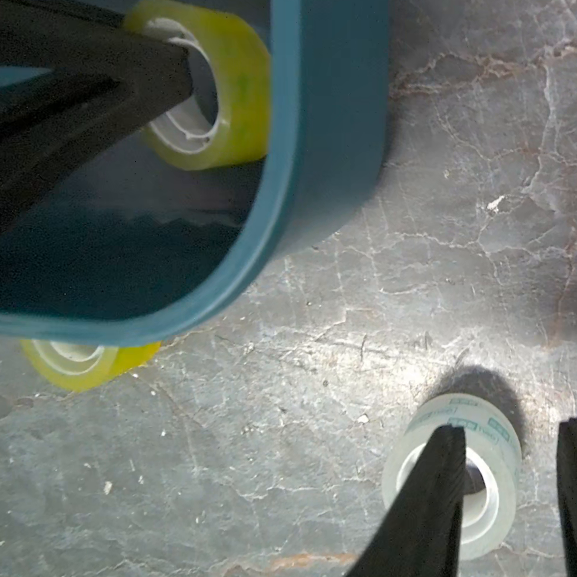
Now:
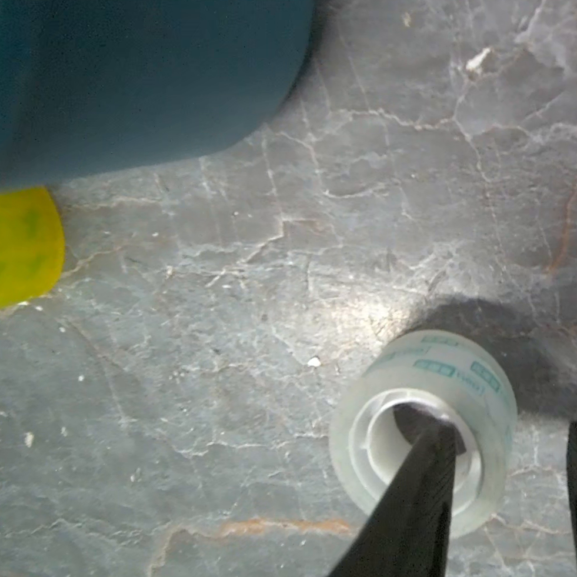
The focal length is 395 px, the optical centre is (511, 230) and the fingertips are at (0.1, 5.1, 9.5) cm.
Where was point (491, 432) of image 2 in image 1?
[505, 473]
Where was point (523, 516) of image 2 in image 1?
[526, 543]
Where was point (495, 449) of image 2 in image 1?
[508, 486]
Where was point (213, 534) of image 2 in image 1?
[264, 569]
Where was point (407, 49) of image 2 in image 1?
[445, 194]
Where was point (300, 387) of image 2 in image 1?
[350, 440]
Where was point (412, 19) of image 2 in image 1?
[450, 174]
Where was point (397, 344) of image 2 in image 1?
[431, 405]
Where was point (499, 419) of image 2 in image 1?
[510, 463]
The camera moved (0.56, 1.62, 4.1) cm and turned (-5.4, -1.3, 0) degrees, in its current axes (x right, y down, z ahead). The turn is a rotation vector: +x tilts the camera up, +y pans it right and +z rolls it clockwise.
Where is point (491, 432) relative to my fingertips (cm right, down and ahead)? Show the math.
In image 1: (505, 473)
Lens distortion: small
Corrected for the turn = (505, 473) rotated by (5.4, 1.3, 0) degrees = (514, 424)
Parallax in x = 514 - 491 = 23 px
Pixels from centre = 514 - 511 = 3 px
Depth = (focal length * move right - pixels from centre * move ahead) / parallax = (395 * 0.56 - 3 * 4.1) / 23 = (221.2 - 12.3) / 23 = 208.9 / 23 = 9.1 cm
Right of the camera: about -0.5 cm
Down from the camera: about 4.3 cm
From the fingertips = (right, down, depth) - fingertips = (-0.5, 4.3, 9.1) - (0.1, 5.1, 9.5) = (-0.6, -0.8, -0.4) cm
Between the fingers? yes
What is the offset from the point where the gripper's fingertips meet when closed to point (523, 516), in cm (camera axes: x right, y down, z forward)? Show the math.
In image 1: (526, 543)
Lens distortion: small, but non-square pixels can throw off triangulation
Depth: about 11.8 cm
Right of the camera: about 0.4 cm
Down from the camera: about 8.0 cm
From the fingertips = (right, down, depth) - fingertips = (0.4, 8.0, 11.8) - (0.1, 5.1, 9.5) = (0.3, 2.9, 2.3) cm
Between the fingers? no
